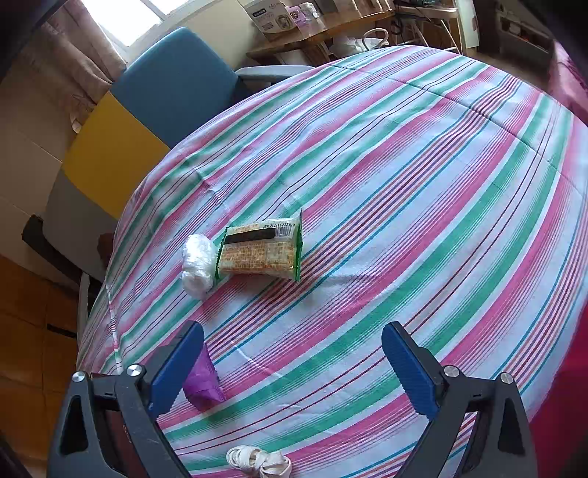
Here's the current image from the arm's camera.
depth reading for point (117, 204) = 27.4 in
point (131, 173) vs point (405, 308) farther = Point (131, 173)
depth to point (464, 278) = 5.1 in
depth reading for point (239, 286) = 8.8 in
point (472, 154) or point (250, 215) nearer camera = Point (472, 154)
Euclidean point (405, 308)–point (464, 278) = 2.0 in
